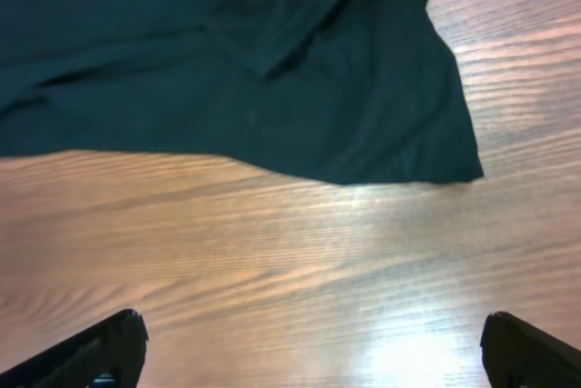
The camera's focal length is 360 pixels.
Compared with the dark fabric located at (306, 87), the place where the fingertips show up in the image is lower.
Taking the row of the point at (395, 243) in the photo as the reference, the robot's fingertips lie below it.
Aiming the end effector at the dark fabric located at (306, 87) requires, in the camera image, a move up.
